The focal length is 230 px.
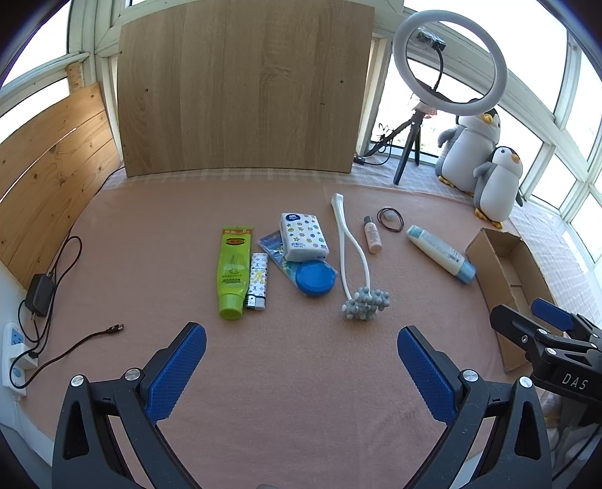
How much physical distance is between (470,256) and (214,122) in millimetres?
580

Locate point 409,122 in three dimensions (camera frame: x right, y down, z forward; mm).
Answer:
(287, -354, 497)

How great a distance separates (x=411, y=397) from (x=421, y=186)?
51.5cm

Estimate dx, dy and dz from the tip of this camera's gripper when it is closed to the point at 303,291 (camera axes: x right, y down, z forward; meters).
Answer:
(0.002, 0.011, 0.161)

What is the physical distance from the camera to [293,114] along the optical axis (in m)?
0.419

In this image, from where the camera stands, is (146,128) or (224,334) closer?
(224,334)

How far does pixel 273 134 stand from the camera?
44.2 centimetres

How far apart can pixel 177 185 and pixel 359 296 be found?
0.421 meters

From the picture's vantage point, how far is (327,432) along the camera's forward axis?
0.623ft

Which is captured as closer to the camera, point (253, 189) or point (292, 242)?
point (292, 242)

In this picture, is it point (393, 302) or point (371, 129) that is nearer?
point (393, 302)

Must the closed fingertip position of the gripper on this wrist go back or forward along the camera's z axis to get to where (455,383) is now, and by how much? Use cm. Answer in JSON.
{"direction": "back", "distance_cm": 7.2}

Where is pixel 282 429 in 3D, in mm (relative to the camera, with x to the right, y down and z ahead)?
(-20, 178, 188)

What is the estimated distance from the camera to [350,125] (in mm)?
455

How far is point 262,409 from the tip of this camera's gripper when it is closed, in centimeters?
14.9

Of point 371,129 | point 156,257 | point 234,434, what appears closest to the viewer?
point 234,434

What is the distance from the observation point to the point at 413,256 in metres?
0.363

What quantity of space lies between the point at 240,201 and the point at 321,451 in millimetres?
401

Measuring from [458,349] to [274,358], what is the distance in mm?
258

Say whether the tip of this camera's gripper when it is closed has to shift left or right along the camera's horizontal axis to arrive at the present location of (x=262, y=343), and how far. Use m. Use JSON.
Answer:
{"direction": "left", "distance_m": 0.045}

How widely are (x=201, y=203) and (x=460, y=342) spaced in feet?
1.606

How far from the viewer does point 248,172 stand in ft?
1.563

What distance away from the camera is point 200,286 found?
282 millimetres

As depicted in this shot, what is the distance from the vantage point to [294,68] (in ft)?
1.157

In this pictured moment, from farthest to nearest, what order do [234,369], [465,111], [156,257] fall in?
[465,111]
[156,257]
[234,369]

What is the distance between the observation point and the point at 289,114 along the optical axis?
41.7cm

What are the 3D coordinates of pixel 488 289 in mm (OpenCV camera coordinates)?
(321, 58, 300)
